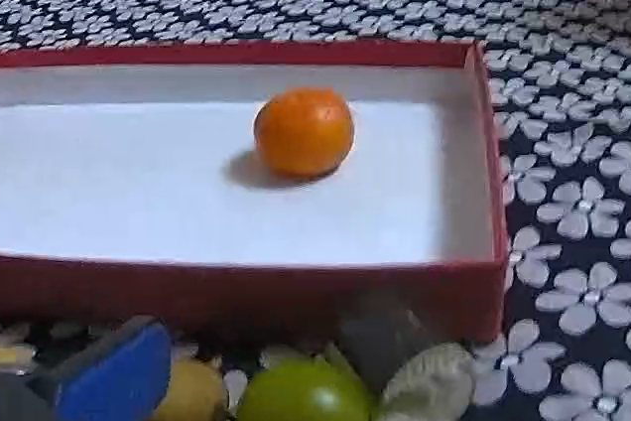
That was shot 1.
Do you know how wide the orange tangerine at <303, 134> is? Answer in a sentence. The orange tangerine at <303, 134> is roughly 4.5 cm across.
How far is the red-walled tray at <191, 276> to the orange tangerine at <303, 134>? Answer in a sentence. The vector from the red-walled tray at <191, 276> to the orange tangerine at <303, 134> has a length of 10.6 cm.
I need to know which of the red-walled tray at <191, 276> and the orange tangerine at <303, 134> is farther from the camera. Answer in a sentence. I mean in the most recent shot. Of the red-walled tray at <191, 276> and the orange tangerine at <303, 134>, the more distant from the viewpoint is the orange tangerine.
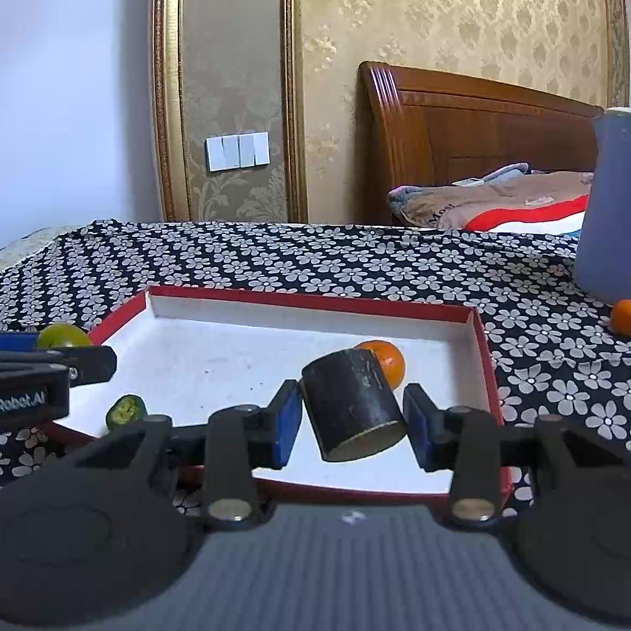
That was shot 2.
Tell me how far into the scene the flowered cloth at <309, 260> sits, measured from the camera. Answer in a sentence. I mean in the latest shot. The camera sees the flowered cloth at <309, 260> at a depth of 54.2 cm.
